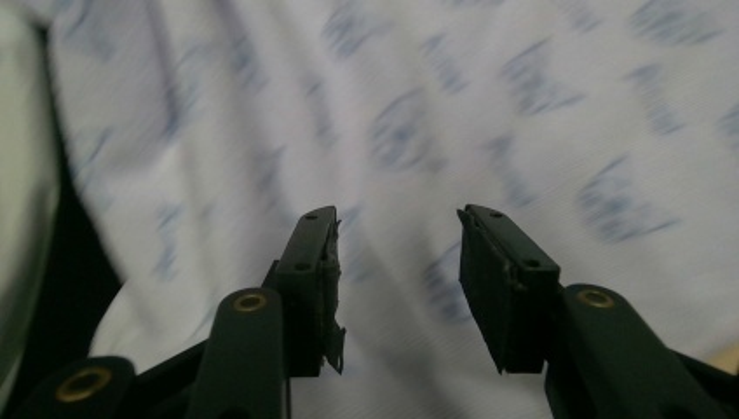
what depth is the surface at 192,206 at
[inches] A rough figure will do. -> 6
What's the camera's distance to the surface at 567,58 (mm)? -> 162
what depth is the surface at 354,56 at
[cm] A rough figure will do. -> 17
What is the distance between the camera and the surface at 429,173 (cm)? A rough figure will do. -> 15
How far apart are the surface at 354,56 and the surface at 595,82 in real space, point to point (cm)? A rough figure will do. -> 10
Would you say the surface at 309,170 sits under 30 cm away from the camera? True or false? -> true
